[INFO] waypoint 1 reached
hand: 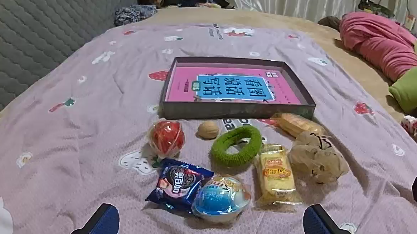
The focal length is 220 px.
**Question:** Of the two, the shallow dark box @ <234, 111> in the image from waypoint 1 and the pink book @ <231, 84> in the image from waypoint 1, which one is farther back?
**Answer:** pink book

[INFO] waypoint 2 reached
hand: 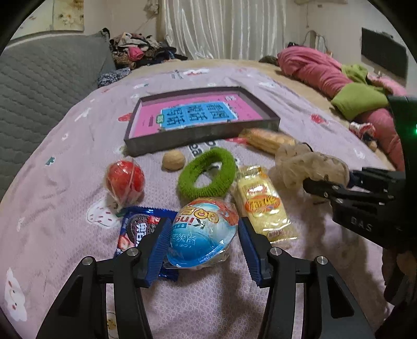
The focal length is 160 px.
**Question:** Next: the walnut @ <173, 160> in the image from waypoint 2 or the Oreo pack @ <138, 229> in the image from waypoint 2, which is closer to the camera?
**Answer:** Oreo pack

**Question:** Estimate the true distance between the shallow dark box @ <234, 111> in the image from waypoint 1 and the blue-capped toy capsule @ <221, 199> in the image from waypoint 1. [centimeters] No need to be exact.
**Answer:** 23

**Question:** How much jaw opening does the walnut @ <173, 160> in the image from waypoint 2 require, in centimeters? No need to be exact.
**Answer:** 4

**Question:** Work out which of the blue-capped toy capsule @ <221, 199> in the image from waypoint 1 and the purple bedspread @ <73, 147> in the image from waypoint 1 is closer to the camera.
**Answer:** blue-capped toy capsule

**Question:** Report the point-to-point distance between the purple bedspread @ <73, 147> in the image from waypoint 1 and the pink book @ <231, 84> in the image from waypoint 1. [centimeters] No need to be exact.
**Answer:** 36

